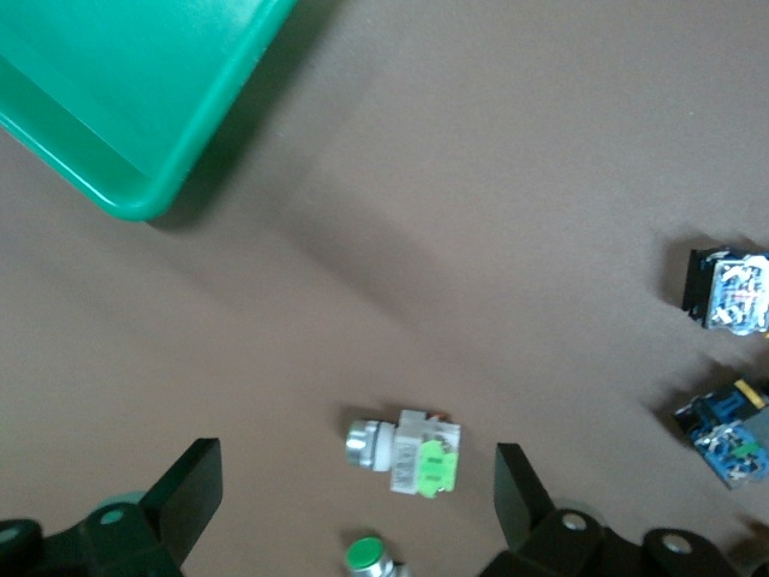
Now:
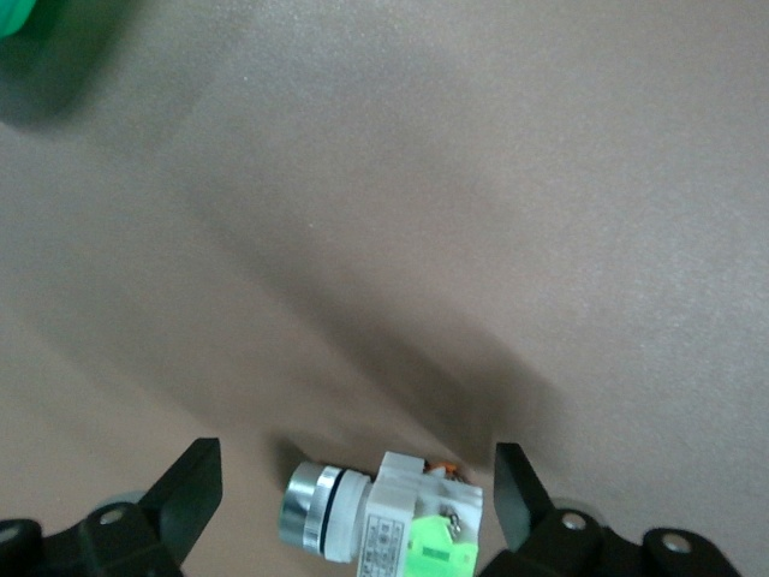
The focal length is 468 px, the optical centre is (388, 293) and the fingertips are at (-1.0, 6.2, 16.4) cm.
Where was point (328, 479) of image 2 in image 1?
[372, 427]
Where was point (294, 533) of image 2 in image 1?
[355, 458]
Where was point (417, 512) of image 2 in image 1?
[423, 439]
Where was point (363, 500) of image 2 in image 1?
[393, 437]
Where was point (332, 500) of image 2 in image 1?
[376, 438]
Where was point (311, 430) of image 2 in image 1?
[357, 401]
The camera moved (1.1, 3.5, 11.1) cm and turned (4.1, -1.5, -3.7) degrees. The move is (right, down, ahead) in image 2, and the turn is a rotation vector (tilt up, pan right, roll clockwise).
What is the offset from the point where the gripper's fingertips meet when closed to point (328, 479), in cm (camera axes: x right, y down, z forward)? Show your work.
Match in image 1: (372, 427)
Lens distortion: small
With the camera's turn undone = (372, 427) rotated by (-4.1, 1.5, 3.7) degrees = (374, 463)
Shift in x = 374 - 328 = 46 px
Pixels from centre = 374 - 388 = -14 px
Depth = (focal length * move right - pixels from centre * move ahead) / shift = (468 * 1.1 - (-14) * 11.1) / 46 = (514.8 - (-155.4)) / 46 = 670.2 / 46 = 14.6 cm
Right of the camera = (x - centre x) * depth / focal length = (328 - 388) * 14.6 / 468 = -1.9 cm
Down from the camera = (y - centre y) * depth / focal length = (479 - 293) * 14.6 / 468 = 5.8 cm
Offset = (right, down, depth) - fingertips = (-1.9, 5.8, 14.6) - (-1.0, 6.2, 16.4) = (-0.9, -0.4, -1.8) cm
Is that point where the fingertips would close? yes
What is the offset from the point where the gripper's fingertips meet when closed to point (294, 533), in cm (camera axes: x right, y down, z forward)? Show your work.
Match in image 1: (355, 458)
Lens distortion: small
With the camera's turn undone = (355, 458) rotated by (-4.1, 1.5, 3.7) degrees = (355, 494)
Shift in x = 355 - 294 = 61 px
Pixels from centre = 355 - 388 = -33 px
Depth = (focal length * move right - pixels from centre * move ahead) / shift = (468 * 1.1 - (-33) * 11.1) / 61 = (514.8 - (-366.3)) / 61 = 881.1 / 61 = 14.4 cm
Right of the camera = (x - centre x) * depth / focal length = (294 - 388) * 14.4 / 468 = -2.9 cm
Down from the camera = (y - centre y) * depth / focal length = (533 - 293) * 14.4 / 468 = 7.4 cm
Offset = (right, down, depth) - fingertips = (-2.9, 7.4, 14.4) - (-1.0, 6.2, 16.4) = (-1.9, 1.2, -2.0) cm
Is that point where the fingertips would close? maybe
